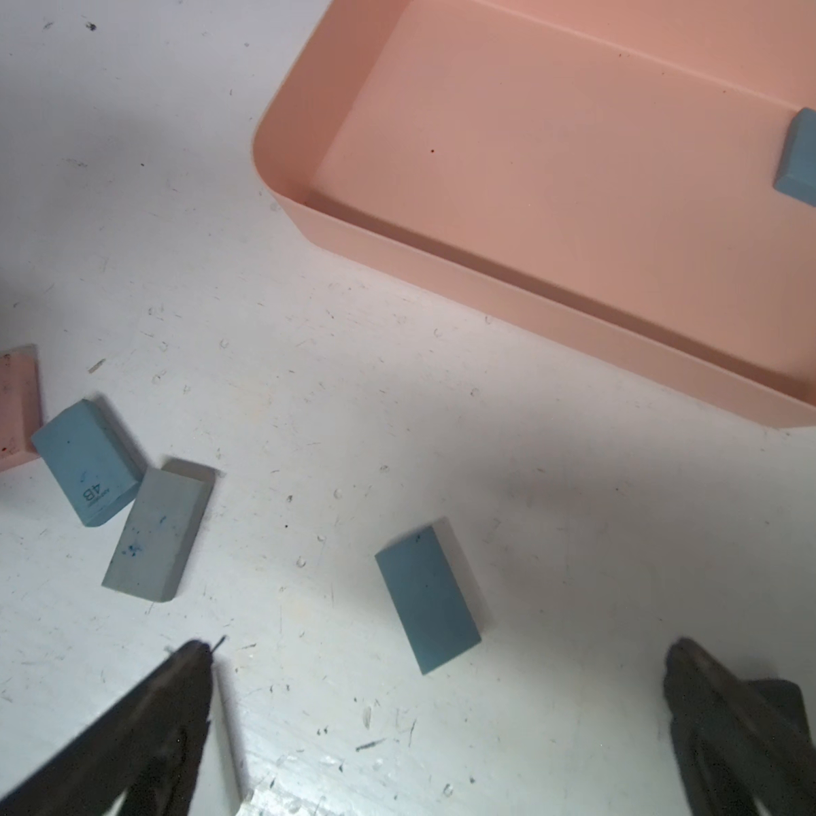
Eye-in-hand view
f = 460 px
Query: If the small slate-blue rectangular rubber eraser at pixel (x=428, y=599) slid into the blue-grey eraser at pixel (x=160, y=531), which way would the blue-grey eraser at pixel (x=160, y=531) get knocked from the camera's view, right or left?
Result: left
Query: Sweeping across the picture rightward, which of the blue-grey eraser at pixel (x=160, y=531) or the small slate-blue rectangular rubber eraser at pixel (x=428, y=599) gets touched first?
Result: the blue-grey eraser
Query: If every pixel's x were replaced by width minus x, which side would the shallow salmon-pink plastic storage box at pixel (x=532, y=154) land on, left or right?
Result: left
